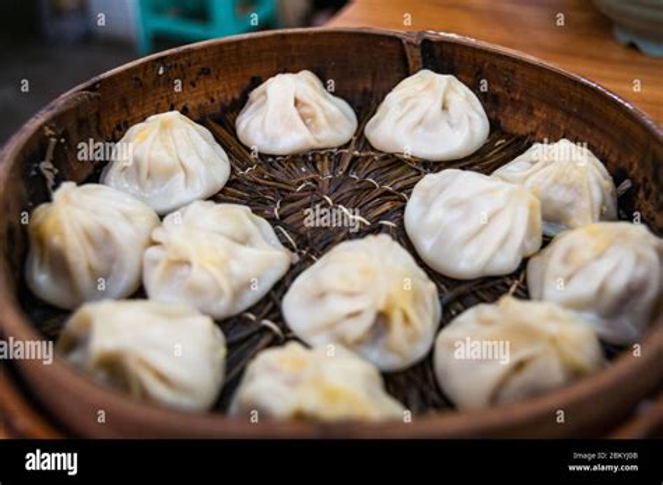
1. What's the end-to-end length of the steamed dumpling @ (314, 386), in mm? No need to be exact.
About 50 mm, I think.
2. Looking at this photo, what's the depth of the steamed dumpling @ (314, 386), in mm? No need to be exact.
Around 332 mm.
